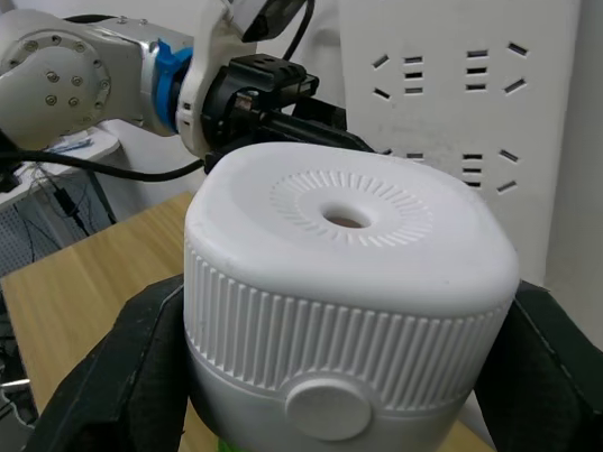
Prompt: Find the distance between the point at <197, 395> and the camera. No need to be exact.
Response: Around 75 mm.

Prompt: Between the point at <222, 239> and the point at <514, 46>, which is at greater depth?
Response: That's the point at <514, 46>.

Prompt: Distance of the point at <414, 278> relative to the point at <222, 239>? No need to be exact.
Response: About 28 mm apart.

